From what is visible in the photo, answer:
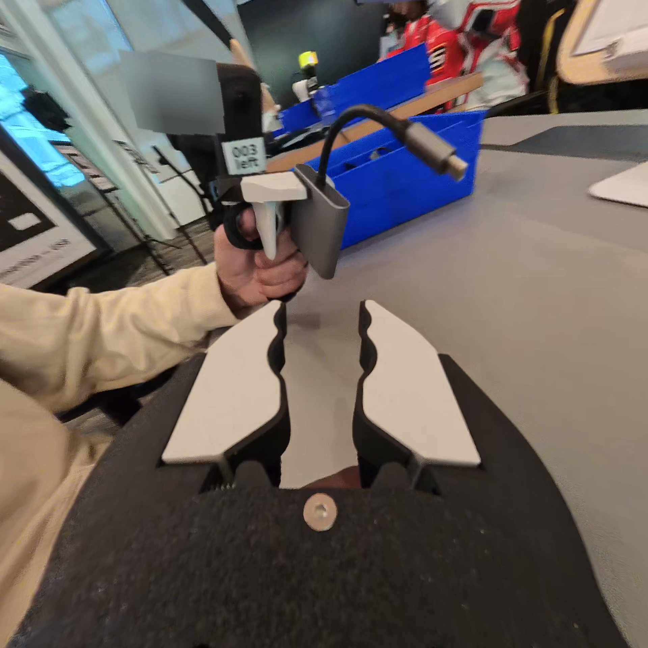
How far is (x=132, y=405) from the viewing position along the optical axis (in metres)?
0.466

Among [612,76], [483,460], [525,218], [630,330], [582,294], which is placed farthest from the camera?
[525,218]

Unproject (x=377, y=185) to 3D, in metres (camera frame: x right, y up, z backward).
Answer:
(0.073, 0.189, -0.370)

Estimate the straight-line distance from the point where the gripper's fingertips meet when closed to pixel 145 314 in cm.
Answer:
32.9

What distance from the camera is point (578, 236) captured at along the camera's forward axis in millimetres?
270

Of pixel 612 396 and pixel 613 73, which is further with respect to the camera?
pixel 613 73

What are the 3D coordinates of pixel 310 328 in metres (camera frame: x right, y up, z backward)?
(-0.015, -0.005, -0.303)

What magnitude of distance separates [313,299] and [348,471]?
0.701ft

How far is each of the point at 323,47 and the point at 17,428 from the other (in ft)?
13.833

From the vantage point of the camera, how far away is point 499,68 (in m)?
1.018

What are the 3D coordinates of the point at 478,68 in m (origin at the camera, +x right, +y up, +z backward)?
(0.577, 0.956, -1.018)

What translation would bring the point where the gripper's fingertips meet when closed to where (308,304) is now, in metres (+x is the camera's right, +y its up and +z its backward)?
(-0.019, 0.015, -0.198)

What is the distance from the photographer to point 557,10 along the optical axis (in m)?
0.977

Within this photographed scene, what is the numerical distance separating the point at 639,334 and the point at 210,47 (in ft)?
17.960

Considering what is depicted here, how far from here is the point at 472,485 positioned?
0.187ft

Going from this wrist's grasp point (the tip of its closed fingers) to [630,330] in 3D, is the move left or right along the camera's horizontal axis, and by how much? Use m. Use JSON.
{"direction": "right", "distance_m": 0.209}

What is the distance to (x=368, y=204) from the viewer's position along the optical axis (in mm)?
385

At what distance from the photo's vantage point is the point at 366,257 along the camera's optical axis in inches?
14.99

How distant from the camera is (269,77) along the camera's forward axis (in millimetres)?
3081

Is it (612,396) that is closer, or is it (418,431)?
(418,431)

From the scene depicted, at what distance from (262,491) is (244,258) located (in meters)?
0.250

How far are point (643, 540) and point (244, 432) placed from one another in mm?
176

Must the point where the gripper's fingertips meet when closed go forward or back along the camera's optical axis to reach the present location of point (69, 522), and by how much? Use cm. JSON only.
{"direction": "back", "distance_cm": 9.3}

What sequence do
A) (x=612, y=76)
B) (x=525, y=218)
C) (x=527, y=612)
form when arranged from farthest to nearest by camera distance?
1. (x=525, y=218)
2. (x=612, y=76)
3. (x=527, y=612)

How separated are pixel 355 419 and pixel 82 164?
2.265 m

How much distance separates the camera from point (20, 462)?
27.7cm

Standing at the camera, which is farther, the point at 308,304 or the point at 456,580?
the point at 308,304
